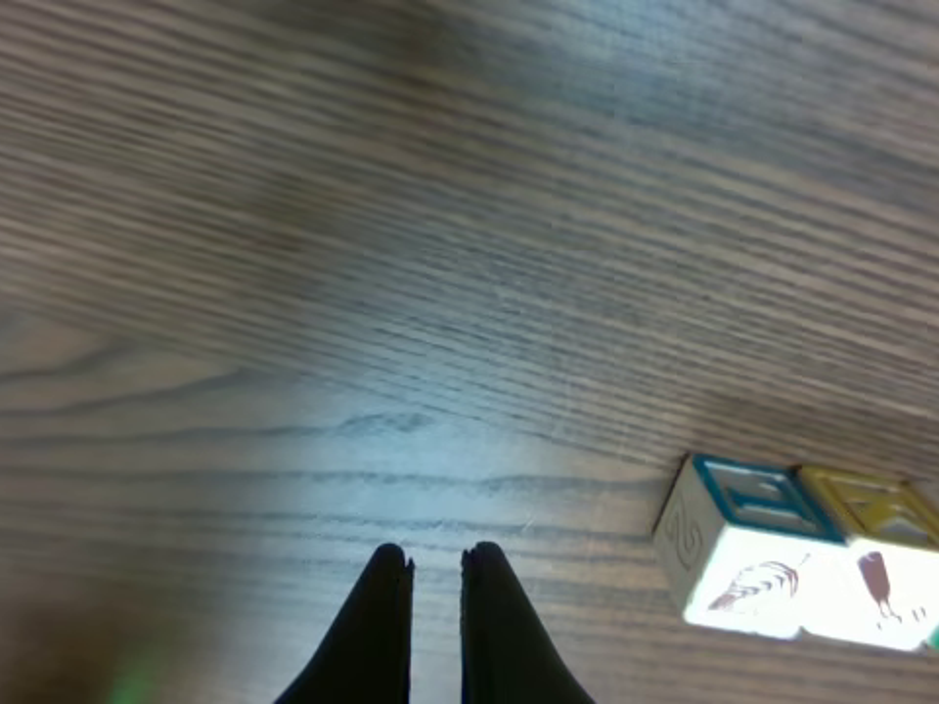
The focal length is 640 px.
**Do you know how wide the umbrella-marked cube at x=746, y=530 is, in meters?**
Looks like 0.041 meters.

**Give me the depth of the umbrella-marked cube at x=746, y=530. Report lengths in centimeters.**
I'd estimate 14.3 centimeters.

